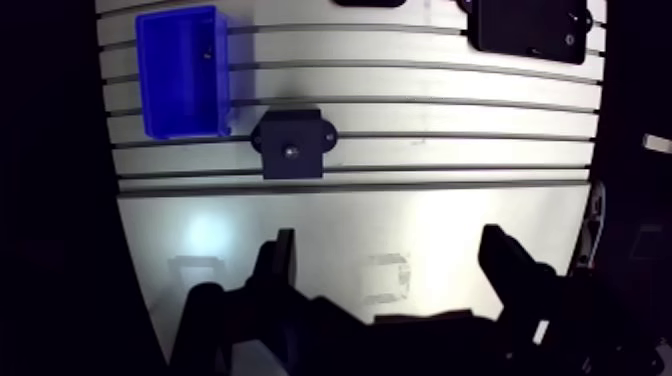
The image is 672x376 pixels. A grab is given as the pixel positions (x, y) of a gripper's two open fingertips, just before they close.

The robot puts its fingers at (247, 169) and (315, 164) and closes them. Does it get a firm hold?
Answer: No

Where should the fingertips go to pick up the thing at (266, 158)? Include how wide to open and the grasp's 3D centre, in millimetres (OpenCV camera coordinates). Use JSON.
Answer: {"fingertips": [[257, 145], [328, 143]], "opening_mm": 90, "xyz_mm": [-36, -60, 483]}

